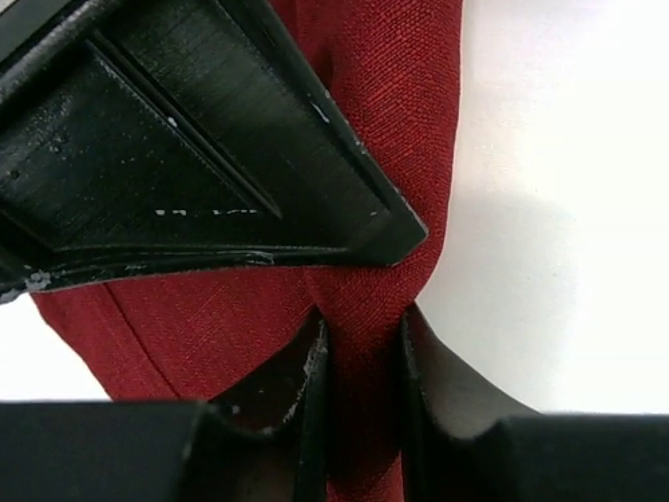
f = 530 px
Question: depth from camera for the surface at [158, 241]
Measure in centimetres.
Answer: Its depth is about 9.9 cm.

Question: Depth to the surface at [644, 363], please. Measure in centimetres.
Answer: It's roughly 12.8 cm from the lens.

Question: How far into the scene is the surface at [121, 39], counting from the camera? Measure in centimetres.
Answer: It's roughly 8.5 cm from the lens.

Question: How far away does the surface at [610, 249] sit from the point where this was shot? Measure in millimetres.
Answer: The depth is 129 mm.

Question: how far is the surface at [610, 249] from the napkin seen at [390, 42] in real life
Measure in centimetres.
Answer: ~7.6 cm

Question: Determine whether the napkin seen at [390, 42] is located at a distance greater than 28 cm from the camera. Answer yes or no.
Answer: No.

